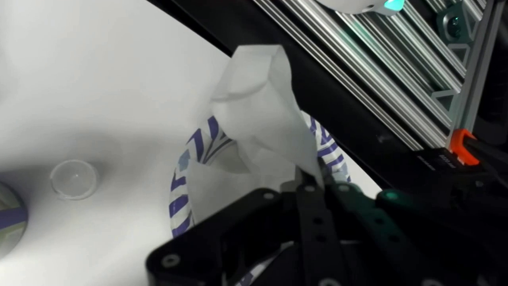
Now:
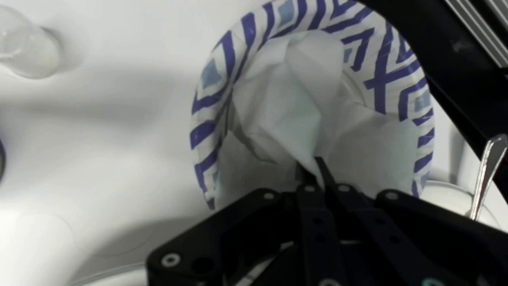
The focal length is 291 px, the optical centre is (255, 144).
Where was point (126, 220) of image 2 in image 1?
out of view
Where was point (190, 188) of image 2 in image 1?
hidden
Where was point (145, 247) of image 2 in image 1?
out of view
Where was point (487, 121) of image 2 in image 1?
[411, 190]
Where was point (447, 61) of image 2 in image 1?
[376, 150]
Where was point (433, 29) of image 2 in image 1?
[363, 128]
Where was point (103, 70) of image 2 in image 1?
[130, 187]
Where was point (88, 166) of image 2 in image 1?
[118, 264]
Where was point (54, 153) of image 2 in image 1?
[92, 257]
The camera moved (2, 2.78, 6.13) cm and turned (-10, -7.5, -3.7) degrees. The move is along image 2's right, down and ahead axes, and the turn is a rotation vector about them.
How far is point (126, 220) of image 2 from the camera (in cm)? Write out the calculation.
Match in image 1: out of view, so can't triangulate
Depth by eye ≈ 16.0 cm
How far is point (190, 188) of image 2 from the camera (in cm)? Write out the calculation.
Match in image 1: hidden, so can't triangulate
Depth by eye ≈ 17.1 cm
